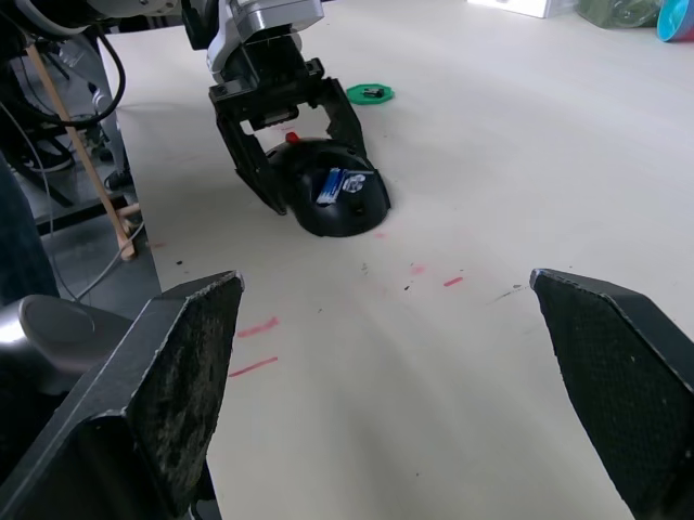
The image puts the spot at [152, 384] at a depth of 2.3 inches.
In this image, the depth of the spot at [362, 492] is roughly 5.6 inches.
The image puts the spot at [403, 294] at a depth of 8.4 inches.
